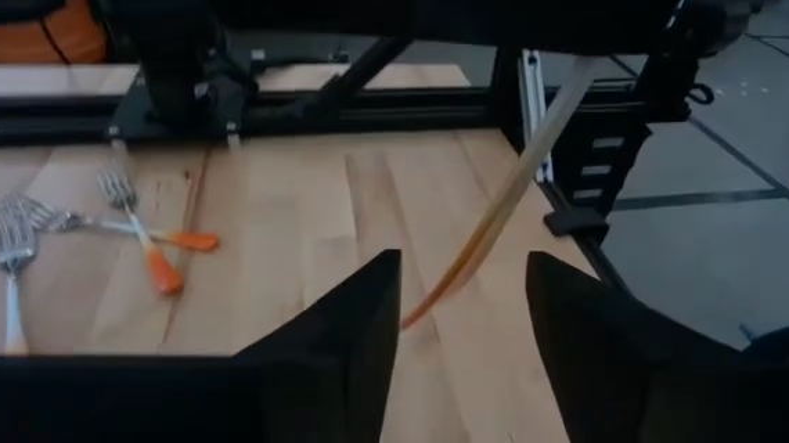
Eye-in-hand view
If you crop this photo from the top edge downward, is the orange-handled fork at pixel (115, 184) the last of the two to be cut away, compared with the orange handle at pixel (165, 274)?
no

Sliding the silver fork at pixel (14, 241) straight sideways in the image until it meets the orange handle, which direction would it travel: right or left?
right

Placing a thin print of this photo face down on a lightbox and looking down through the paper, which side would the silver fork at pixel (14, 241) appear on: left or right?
right

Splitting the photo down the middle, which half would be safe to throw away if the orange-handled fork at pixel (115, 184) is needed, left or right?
right

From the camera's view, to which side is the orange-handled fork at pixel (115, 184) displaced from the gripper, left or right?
left

